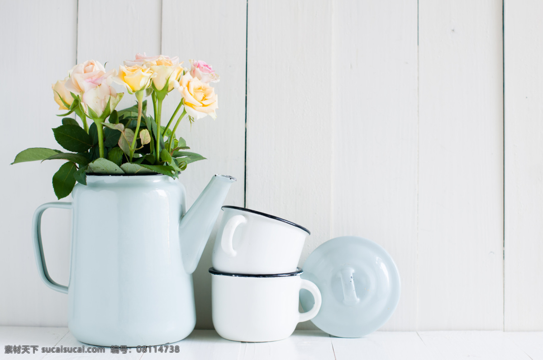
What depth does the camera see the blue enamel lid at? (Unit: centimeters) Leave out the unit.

54.1

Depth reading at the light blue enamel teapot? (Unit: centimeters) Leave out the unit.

48.8

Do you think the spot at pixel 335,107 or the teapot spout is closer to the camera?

teapot spout

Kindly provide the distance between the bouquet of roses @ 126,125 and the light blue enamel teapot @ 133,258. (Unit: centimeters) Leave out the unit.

12.8

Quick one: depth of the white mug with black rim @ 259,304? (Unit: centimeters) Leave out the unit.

50.7

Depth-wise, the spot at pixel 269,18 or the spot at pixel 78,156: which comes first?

spot at pixel 78,156

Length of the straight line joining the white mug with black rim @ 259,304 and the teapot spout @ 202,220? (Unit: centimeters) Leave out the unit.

9.6

